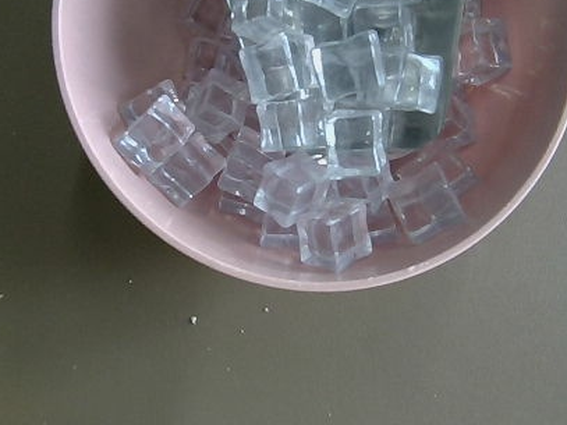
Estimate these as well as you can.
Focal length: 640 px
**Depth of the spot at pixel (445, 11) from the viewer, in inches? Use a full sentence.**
The distance from the camera to the spot at pixel (445, 11) is 9.8 inches.

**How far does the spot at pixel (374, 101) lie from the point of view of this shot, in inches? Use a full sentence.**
The spot at pixel (374, 101) appears at a camera distance of 9.8 inches.

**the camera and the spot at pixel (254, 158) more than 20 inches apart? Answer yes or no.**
no

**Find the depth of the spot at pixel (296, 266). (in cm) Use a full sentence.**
From the viewpoint of this photo, the spot at pixel (296, 266) is 26.1 centimetres away.

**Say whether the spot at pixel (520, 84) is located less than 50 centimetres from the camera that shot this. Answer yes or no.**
yes

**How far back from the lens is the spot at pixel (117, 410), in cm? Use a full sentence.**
The estimated depth of the spot at pixel (117, 410) from the camera is 32.7 centimetres.

